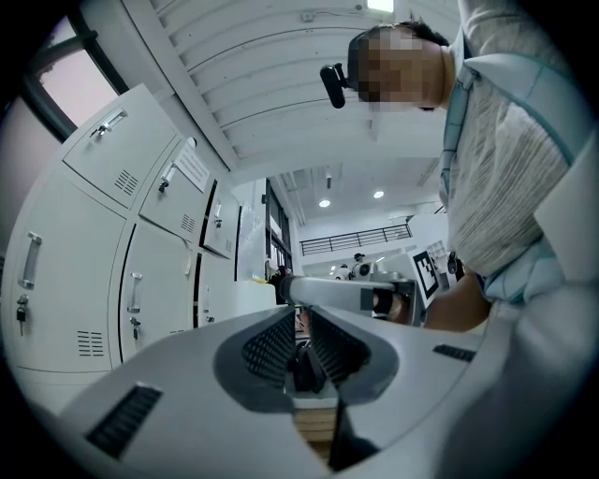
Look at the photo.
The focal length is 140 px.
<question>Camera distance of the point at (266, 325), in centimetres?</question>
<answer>7.6 centimetres.</answer>
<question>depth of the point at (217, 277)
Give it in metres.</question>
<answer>0.619 metres.</answer>
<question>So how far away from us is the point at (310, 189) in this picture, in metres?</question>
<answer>5.284 metres.</answer>
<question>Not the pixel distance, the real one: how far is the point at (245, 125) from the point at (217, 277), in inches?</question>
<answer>64.1 inches.</answer>
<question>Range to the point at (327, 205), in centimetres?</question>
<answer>614.1 centimetres.</answer>
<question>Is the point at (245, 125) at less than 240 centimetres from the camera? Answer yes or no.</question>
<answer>Yes.</answer>
